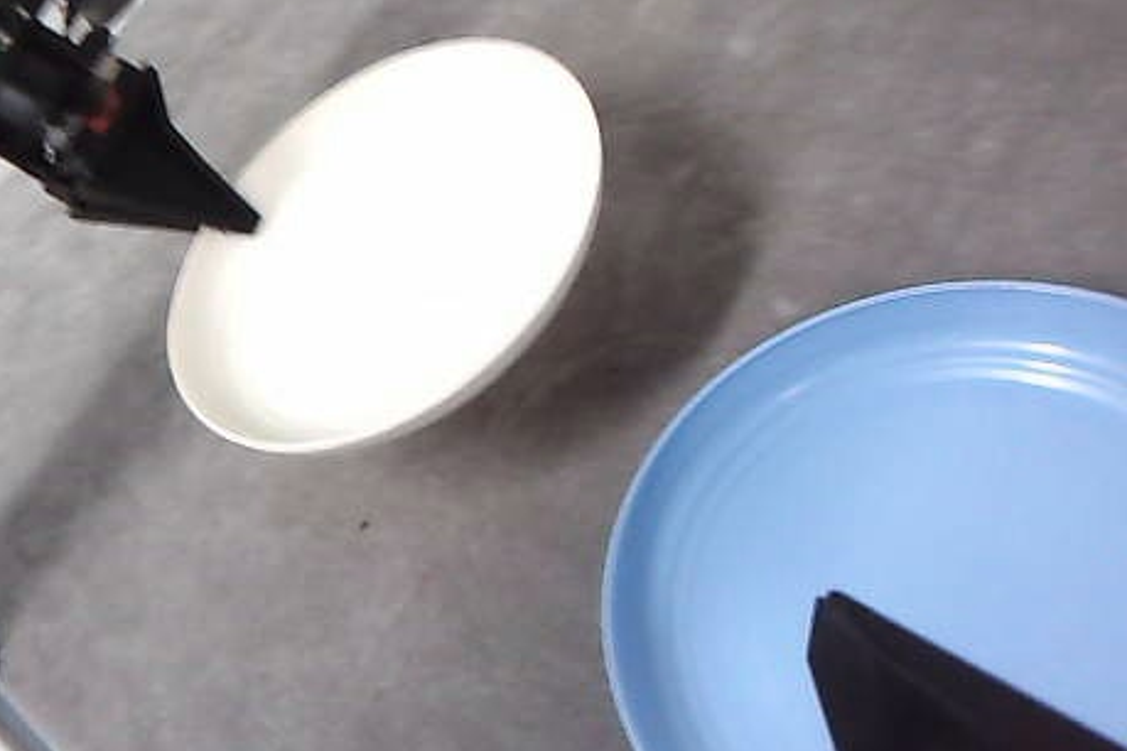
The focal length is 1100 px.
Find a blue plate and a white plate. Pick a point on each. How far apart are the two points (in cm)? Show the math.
Blue plate: pixel (936, 452), depth: about 34.3 cm
White plate: pixel (428, 195), depth: about 46.1 cm
Gap across the image: about 18.2 cm
Depth gap = 46.1 - 34.3 = 11.8 cm
Distance = sqrt(gap across the image^2 + depth gap^2) = sqrt(18.2^2 + 11.8^2) = 21.7 cm
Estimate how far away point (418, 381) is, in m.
0.424
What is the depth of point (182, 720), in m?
0.454
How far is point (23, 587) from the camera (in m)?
0.550
